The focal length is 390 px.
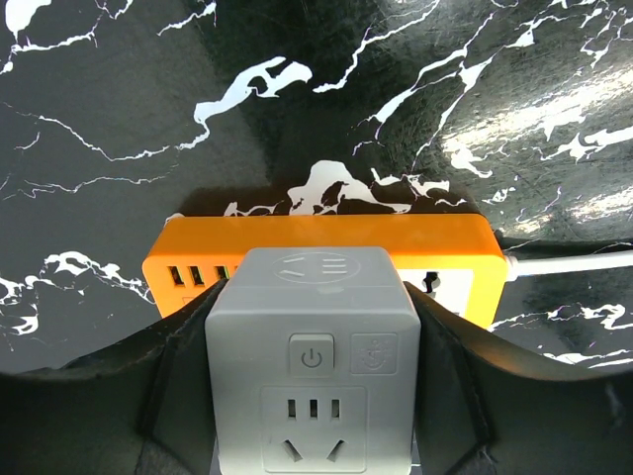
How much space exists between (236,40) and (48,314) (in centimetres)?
20.9

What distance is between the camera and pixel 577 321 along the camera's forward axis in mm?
217

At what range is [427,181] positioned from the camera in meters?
0.17

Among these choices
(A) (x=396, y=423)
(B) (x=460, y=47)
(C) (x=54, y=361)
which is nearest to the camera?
(A) (x=396, y=423)

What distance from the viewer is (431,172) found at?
0.555 ft

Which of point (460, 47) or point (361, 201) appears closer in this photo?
point (460, 47)

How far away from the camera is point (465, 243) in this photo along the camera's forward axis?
159 millimetres

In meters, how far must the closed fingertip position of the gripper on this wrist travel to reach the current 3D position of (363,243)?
0.03

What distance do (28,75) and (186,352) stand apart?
14.1 cm

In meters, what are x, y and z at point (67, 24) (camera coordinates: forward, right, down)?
(0.142, -0.094, -0.081)

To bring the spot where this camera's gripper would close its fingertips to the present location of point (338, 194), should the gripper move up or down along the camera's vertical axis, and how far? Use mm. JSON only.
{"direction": "up", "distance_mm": 41}

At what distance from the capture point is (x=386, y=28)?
0.14m

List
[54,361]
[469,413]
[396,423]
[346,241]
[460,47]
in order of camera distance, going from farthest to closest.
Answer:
[54,361]
[346,241]
[460,47]
[396,423]
[469,413]

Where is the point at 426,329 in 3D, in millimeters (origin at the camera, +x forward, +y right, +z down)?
(108, 30, 24)

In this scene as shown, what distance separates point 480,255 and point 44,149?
0.20 metres

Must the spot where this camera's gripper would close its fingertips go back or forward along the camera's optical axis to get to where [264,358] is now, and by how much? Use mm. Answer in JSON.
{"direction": "back", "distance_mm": 50}

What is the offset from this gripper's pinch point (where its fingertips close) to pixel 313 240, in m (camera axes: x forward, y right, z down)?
(0.017, -0.001, -0.020)

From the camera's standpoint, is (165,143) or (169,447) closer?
(169,447)

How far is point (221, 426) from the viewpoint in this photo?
103mm

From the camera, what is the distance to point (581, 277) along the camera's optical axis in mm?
198

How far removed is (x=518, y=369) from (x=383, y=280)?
0.05 meters

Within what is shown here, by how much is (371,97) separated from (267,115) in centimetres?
4.2

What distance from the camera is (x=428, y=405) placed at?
0.350ft

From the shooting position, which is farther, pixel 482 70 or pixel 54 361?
pixel 54 361

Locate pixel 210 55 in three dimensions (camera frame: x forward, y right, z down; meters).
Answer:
(0.146, -0.042, -0.071)

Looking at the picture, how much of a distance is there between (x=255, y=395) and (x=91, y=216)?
0.15m

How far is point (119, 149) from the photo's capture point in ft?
0.56
